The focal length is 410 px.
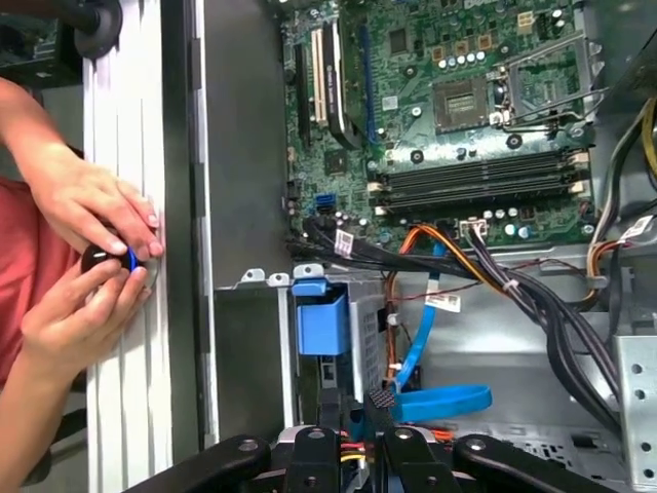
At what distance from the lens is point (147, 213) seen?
17.74 inches

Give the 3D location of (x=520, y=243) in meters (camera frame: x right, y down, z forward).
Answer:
(0.149, -0.005, 0.310)

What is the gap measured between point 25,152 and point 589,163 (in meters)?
0.564

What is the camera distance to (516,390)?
322mm

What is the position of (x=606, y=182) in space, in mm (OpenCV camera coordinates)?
(203, -50, 292)

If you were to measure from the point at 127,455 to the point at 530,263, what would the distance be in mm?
469

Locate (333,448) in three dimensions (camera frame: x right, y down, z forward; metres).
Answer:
(0.002, 0.051, 0.106)

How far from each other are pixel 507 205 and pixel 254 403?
23.9 centimetres

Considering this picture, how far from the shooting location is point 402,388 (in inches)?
11.54

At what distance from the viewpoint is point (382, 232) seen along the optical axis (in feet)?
1.140

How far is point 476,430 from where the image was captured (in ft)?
1.066

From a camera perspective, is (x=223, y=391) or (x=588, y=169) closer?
(x=223, y=391)

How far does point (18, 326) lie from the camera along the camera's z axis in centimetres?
58.4

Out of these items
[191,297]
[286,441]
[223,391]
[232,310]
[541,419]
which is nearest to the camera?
[286,441]

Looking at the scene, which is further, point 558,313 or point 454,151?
point 454,151

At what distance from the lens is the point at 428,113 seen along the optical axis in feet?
1.120

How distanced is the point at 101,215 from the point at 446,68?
366 mm

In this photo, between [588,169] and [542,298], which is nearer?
[542,298]

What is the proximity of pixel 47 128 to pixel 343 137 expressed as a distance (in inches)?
16.12

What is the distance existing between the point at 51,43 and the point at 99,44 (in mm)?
1511

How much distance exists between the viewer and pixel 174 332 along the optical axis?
0.750ft

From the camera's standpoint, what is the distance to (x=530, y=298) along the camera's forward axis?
25.5cm

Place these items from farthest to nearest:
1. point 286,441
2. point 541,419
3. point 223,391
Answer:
1. point 541,419
2. point 223,391
3. point 286,441
